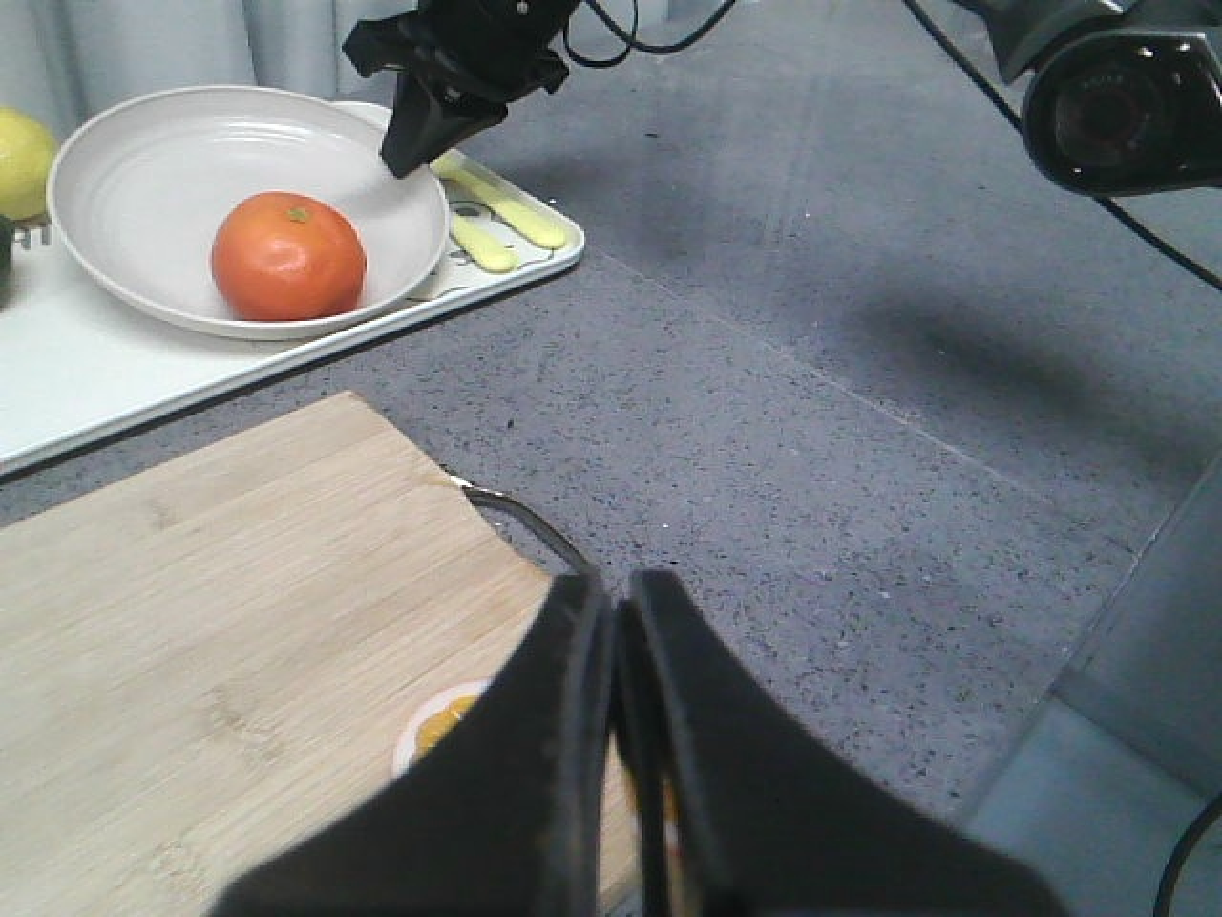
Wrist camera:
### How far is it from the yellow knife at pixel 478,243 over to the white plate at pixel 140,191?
The distance is about 19.4 cm.

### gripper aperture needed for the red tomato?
About 7.4 cm across.

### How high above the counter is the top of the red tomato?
It reaches 6.2 cm.

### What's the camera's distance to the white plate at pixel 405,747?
Depth: 28.6 cm.

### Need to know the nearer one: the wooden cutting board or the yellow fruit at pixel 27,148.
The wooden cutting board is closer to the camera.

